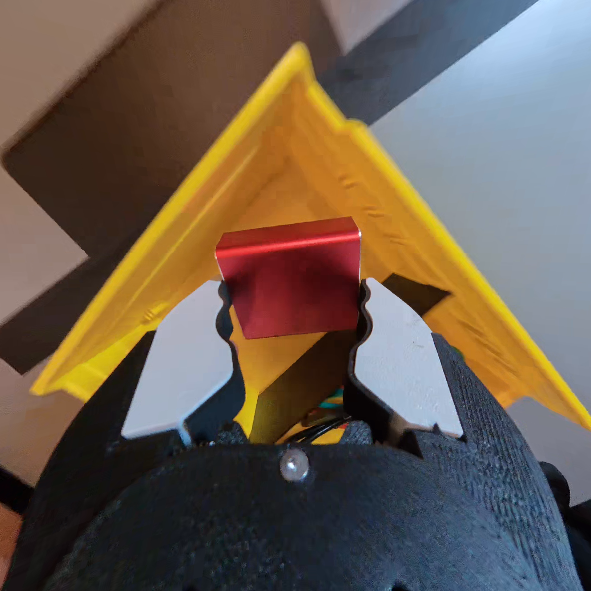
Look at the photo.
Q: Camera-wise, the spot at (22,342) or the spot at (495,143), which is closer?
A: The spot at (495,143).
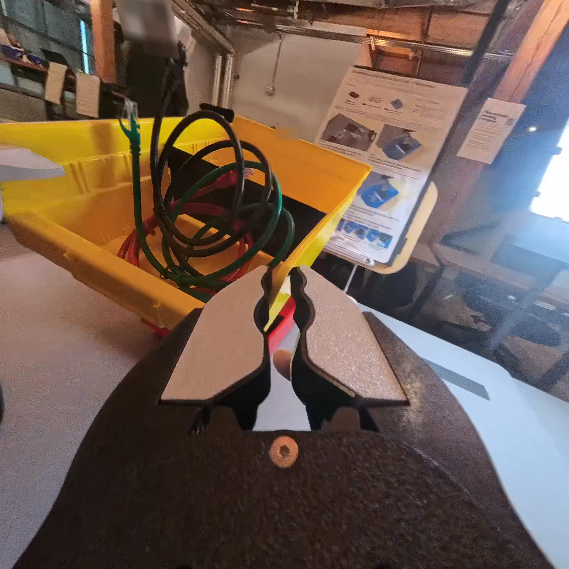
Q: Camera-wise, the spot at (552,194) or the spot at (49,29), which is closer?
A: The spot at (552,194).
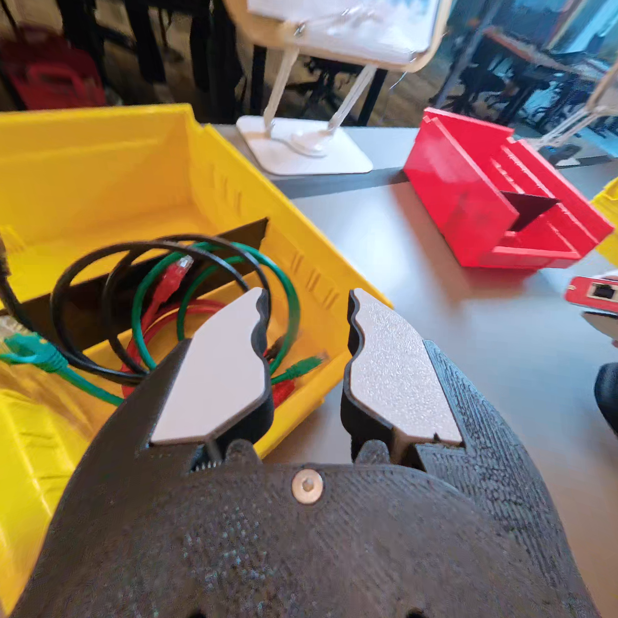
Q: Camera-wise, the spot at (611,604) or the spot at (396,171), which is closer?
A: The spot at (611,604).
